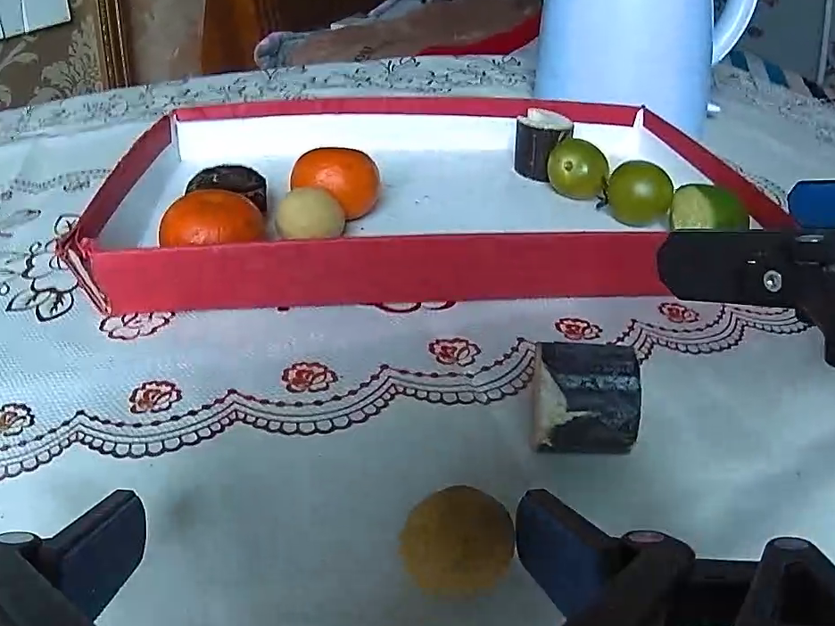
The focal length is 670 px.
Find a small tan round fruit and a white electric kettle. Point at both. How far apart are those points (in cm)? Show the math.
Small tan round fruit: at (310, 214), depth ~ 28.7 cm
White electric kettle: at (632, 29), depth ~ 42.2 cm
Difference in the image plane ~ 29.1 cm
Depth difference = 42.2 - 28.7 = 13.5 cm
Distance = sqrt(difference in the image plane**2 + depth difference**2) = sqrt(29.1**2 + 13.5**2) = 32.1 cm
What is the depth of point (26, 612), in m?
0.073
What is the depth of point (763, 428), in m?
0.195
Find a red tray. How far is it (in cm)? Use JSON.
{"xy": [434, 162], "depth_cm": 38.8}
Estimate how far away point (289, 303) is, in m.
0.262
